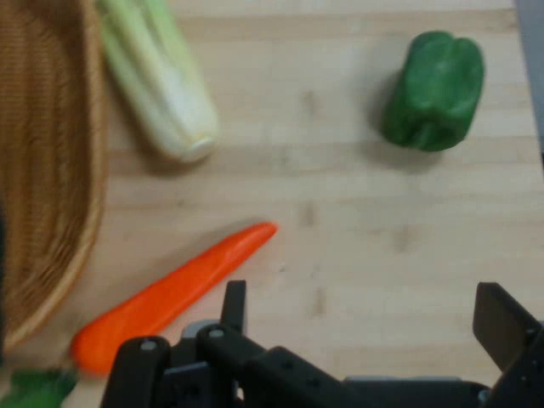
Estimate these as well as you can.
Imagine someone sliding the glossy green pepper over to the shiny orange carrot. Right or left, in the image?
left
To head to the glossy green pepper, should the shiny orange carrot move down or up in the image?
up
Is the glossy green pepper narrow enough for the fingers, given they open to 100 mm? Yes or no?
yes
